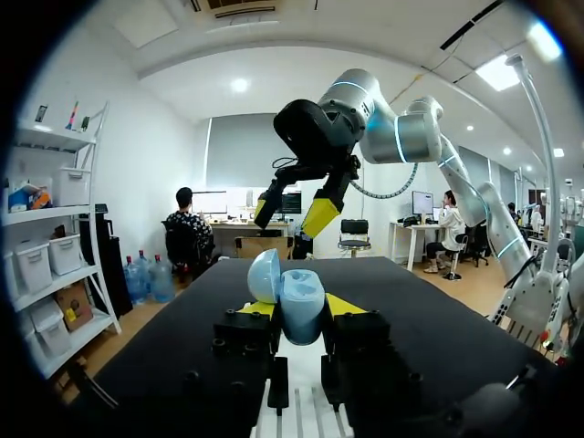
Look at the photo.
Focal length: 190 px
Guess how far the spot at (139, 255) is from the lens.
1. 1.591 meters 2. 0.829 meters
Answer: 1.
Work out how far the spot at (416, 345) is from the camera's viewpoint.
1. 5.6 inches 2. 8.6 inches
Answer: 2.
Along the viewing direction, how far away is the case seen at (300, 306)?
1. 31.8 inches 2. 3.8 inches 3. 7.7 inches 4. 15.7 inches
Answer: 2.
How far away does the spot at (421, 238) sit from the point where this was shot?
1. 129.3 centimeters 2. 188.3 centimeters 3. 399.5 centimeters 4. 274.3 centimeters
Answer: 4.
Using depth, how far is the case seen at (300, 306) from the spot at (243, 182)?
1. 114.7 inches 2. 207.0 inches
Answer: 1.
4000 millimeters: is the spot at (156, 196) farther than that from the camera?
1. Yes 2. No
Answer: 2.
